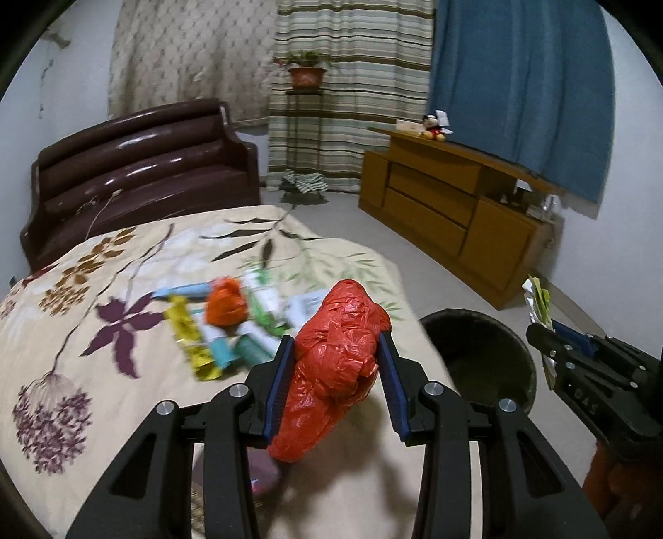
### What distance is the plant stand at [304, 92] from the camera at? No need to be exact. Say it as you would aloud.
one hundred fifty-four centimetres

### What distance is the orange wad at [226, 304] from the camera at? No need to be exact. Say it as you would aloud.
twenty-one centimetres

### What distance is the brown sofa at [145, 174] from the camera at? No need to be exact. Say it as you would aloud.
one hundred forty-three centimetres

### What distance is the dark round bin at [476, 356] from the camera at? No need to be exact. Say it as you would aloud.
forty-three centimetres

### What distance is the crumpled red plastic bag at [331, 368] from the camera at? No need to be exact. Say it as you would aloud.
ten centimetres

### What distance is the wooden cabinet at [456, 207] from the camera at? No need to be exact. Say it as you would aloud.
one hundred twenty-two centimetres

